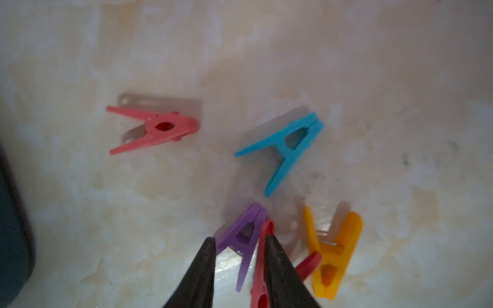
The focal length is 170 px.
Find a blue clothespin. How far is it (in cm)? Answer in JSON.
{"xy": [309, 123], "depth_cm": 9.6}
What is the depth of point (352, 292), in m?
0.105
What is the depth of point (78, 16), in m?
0.120
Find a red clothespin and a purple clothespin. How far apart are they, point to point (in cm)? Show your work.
Red clothespin: at (167, 126), depth ≈ 10.8 cm
Purple clothespin: at (242, 244), depth ≈ 10.6 cm
Difference in the image plane ≈ 8.2 cm
Depth difference = 10.8 - 10.6 = 0.2 cm
Distance = √(difference in the image plane² + depth difference²) = √(8.2² + 0.2²) = 8.2 cm
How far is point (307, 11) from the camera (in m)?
0.099
